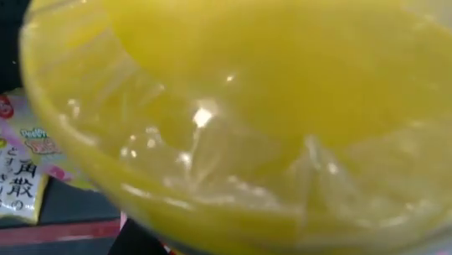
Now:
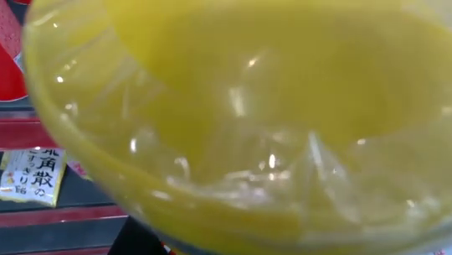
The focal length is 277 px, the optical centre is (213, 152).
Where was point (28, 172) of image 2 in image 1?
[3, 179]
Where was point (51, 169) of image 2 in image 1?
[31, 175]
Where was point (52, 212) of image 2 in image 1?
[34, 230]
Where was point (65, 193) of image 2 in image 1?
[48, 206]
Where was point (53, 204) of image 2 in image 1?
[35, 219]
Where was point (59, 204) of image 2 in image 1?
[42, 219]
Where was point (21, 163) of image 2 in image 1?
out of view
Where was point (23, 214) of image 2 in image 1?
[0, 232]
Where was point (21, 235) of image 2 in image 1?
[41, 247]
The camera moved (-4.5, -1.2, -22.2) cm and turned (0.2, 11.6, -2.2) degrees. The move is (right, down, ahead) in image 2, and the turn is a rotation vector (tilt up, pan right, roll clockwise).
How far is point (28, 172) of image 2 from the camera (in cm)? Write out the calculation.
Match in image 1: (3, 179)
Lens distortion: small
Corrected for the turn = (3, 179) rotated by (-0.2, -11.6, 2.2) degrees = (-104, 175)
Shift in x = -104 − 28 = -132 px
Pixels from centre = -104 − 213 = -317 px
Depth = (focal length × move right − pixels from centre × move ahead) / shift = (277 × (-4.5) − (-317) × (-22.2)) / (-132) = (-1246.5 − 7037.4) / (-132) = -8283.9 / (-132) = 62.8 cm
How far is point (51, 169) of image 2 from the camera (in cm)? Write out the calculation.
Match in image 1: (31, 175)
Lens distortion: small
Corrected for the turn = (31, 175) rotated by (-0.2, -11.6, 2.2) degrees = (-64, 171)
Shift in x = -64 − 51 = -115 px
Pixels from centre = -64 − 213 = -277 px
Depth = (focal length × move right − pixels from centre × move ahead) / shift = (277 × (-4.5) − (-277) × (-22.2)) / (-115) = (-1246.5 − 6149.4) / (-115) = -7395.9 / (-115) = 64.3 cm
